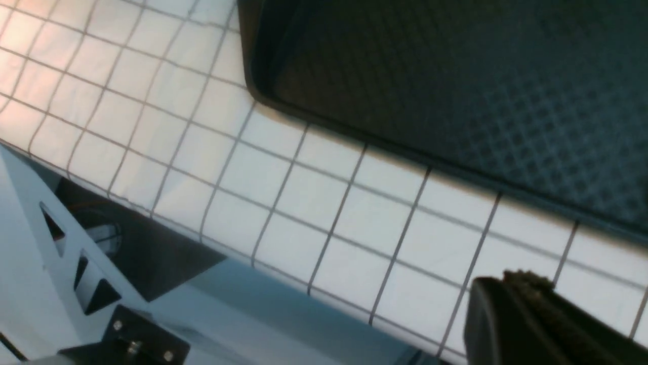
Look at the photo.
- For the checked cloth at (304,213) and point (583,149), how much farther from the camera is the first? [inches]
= 1.7
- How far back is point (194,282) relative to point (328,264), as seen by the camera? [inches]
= 15.1
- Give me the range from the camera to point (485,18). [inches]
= 12.8
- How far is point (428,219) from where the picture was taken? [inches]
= 12.4
